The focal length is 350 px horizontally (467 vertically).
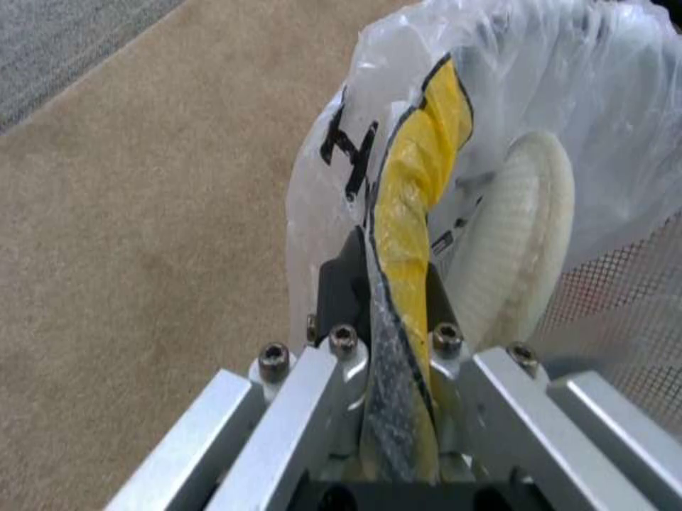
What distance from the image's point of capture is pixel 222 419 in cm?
7.5

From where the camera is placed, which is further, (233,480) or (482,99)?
(482,99)

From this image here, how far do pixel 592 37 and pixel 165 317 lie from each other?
0.397 metres

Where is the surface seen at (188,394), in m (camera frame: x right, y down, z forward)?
(-0.157, 0.107, 0.352)

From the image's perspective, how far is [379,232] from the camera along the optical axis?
96 mm

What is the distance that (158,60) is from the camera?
0.518m

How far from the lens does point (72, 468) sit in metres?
0.305

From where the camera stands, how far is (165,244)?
40.8cm

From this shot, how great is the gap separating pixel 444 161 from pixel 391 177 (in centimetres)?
2.1

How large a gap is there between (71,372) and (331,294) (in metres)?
0.354

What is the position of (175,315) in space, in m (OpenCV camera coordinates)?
(-0.184, 0.049, 0.380)

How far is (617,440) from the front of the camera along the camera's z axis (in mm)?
70

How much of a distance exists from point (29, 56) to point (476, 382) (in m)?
0.650

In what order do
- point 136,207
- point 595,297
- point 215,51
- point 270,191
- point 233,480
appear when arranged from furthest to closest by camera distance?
1. point 215,51
2. point 270,191
3. point 136,207
4. point 595,297
5. point 233,480

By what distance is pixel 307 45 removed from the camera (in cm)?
62.0

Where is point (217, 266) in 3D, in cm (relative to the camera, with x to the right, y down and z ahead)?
(-14.9, 0.8, 41.5)

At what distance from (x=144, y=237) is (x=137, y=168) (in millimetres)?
81

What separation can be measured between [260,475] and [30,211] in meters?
0.472

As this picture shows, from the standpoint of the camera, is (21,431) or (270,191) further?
(270,191)

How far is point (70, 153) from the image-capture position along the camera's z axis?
1.389ft

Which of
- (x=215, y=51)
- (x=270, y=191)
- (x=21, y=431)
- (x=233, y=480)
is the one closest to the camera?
(x=233, y=480)

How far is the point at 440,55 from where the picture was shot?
0.112 meters

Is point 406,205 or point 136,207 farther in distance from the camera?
point 136,207
